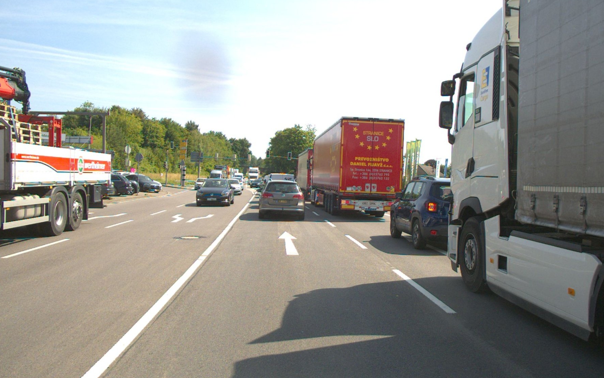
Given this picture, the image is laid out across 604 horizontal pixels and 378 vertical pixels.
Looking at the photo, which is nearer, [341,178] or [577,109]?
[577,109]

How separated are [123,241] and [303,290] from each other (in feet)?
22.1

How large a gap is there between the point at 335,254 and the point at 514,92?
5.32 metres

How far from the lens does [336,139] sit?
23.8 meters

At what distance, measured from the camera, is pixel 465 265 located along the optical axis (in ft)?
26.7

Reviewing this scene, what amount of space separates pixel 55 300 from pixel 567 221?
5.93 metres

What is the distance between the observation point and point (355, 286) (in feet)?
25.9

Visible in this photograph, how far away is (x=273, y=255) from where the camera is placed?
1078 cm

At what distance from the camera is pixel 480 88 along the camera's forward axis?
25.3 feet

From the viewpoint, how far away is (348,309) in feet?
21.3

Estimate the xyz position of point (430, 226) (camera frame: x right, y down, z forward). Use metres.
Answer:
(2.87, 0.80, 12.24)

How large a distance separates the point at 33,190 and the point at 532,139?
490 inches

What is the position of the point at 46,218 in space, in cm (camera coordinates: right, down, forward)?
(-604, 66, 1301)

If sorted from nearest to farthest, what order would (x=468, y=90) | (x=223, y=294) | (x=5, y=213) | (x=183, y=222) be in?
(x=223, y=294) → (x=468, y=90) → (x=5, y=213) → (x=183, y=222)

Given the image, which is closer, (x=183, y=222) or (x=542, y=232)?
(x=542, y=232)

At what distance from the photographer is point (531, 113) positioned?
645 cm

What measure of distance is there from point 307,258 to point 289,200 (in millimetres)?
9892

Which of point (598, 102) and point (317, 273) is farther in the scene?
point (317, 273)

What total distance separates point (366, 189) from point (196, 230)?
864 cm

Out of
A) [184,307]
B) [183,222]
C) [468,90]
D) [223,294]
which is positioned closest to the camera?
[184,307]

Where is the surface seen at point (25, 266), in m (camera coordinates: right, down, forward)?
(-4.72, 1.26, 9.37)

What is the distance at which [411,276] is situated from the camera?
874 cm

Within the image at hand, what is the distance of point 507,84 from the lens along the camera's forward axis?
6663mm
